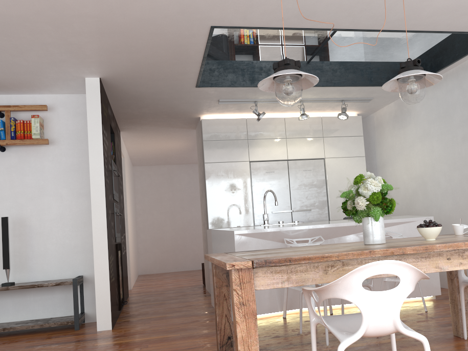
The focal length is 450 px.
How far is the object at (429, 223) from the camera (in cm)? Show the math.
Edges: (417, 226), (442, 224)
Physical size ≈ 15.3 cm
Size in the image = √((442 − 417)² + (226 − 224)²) = 25 px
Distance = focal length × physical size ÷ size in the image = 450 × 15.3 ÷ 25 = 275.4 cm
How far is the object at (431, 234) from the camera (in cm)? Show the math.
Edges: (417, 229), (441, 228)
Physical size ≈ 15.2 cm
Size in the image = √((441 − 417)² + (229 − 228)²) = 24 px
Distance = focal length × physical size ÷ size in the image = 450 × 15.2 ÷ 24 = 285.0 cm
